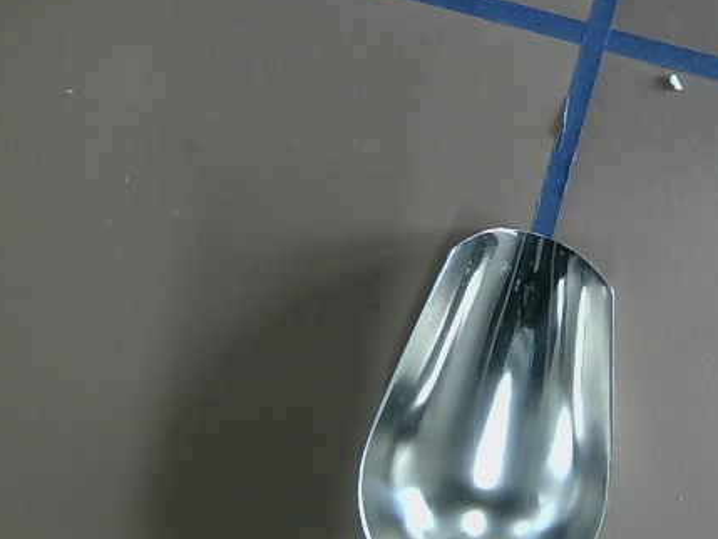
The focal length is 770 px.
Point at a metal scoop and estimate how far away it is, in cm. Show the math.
Position in the image: (486, 459)
Edges: (381, 409), (610, 416)
Size in pixels = √((610 - 381)² + (416 - 409)²) = 229 px
Physical size ≈ 9.6 cm
Distance = focal length · physical size / size in pixels = 770 · 9.6 / 229 = 32.3 cm
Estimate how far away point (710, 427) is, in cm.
34.3
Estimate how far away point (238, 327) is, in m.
0.340
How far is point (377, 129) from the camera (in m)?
0.339
